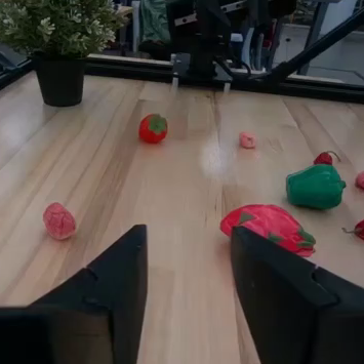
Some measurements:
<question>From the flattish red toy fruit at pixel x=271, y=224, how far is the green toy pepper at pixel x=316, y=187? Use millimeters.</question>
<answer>104 mm</answer>
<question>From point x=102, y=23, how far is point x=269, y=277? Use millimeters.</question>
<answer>489 mm</answer>
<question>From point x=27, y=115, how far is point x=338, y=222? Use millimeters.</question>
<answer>449 mm</answer>
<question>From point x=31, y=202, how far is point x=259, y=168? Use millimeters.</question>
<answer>276 mm</answer>
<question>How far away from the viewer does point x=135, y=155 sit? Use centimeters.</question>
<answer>42.7 cm</answer>
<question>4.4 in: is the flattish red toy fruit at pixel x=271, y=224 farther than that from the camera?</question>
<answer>Yep</answer>
